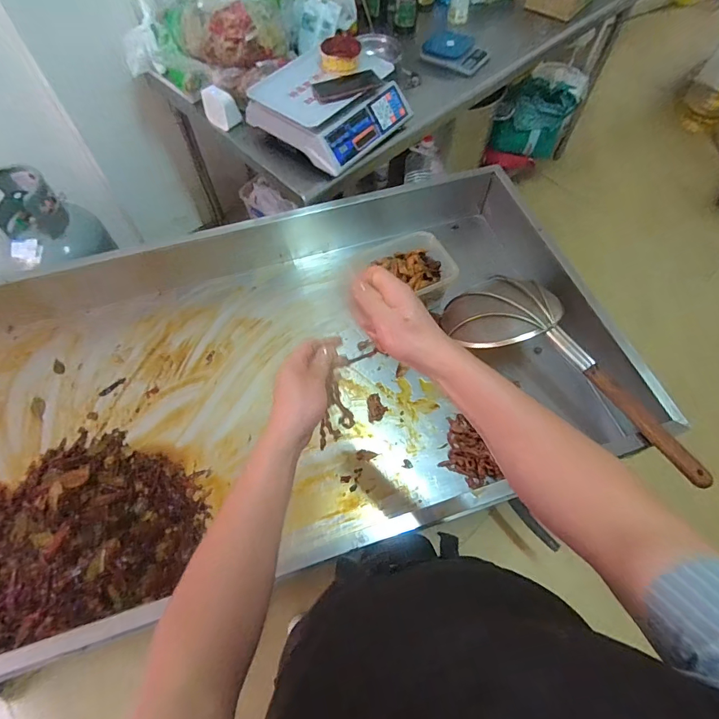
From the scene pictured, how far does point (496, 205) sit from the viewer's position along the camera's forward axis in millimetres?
1094

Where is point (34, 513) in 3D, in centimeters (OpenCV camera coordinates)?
(-55.6, 26.3, 72.6)

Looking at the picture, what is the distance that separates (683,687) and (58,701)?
1433mm

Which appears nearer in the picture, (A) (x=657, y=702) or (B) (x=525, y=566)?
(A) (x=657, y=702)

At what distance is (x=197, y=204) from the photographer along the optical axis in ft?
5.020

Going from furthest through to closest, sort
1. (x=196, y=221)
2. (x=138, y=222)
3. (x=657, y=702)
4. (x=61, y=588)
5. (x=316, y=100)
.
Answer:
(x=196, y=221), (x=138, y=222), (x=316, y=100), (x=61, y=588), (x=657, y=702)

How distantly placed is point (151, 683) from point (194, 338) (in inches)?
30.98

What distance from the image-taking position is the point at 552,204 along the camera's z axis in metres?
1.929

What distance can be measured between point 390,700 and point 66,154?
4.757 feet

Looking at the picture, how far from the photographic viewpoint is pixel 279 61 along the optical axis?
1.023m

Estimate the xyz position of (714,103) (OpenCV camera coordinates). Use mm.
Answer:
(1715, -1236, 2048)

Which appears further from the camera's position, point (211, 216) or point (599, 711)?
point (211, 216)

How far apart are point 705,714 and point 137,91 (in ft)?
5.262

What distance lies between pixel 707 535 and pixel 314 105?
5.857ft

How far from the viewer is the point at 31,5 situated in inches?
37.95

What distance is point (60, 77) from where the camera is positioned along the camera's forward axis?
1067mm

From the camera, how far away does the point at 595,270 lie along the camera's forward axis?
1.947 m

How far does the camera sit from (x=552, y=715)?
0.219 meters

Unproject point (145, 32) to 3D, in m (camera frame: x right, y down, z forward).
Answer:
(-0.497, -0.760, 0.986)

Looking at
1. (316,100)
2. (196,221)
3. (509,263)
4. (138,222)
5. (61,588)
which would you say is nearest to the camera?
(61,588)

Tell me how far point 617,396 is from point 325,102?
0.865 meters

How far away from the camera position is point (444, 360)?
0.411 meters

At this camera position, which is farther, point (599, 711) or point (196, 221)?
point (196, 221)
